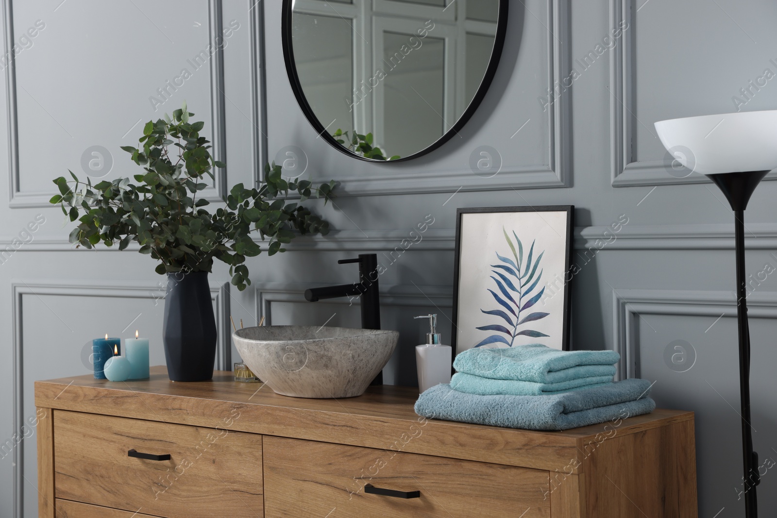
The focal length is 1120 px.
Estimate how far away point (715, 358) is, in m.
2.489
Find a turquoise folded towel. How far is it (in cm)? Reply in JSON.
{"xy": [538, 407], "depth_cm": 220.3}
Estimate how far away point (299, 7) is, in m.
3.061
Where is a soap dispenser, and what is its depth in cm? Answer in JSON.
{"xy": [433, 358], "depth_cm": 261.8}
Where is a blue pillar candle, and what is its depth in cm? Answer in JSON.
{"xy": [138, 357], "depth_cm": 296.3}
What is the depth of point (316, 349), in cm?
251.4
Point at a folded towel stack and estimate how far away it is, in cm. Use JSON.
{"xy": [534, 388], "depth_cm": 225.9}
